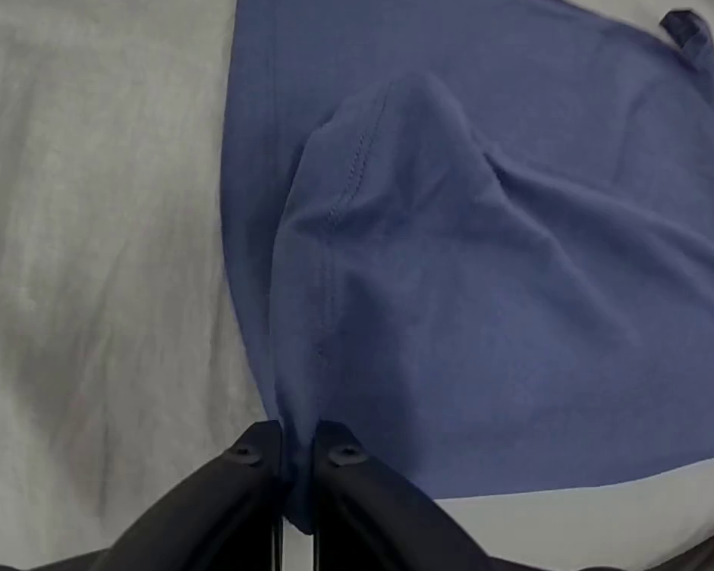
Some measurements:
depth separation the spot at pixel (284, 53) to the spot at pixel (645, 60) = 11.6 centimetres
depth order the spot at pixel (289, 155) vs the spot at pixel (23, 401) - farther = The spot at pixel (289, 155)
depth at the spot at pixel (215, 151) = 14.6 centimetres
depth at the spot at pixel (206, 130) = 14.8 centimetres
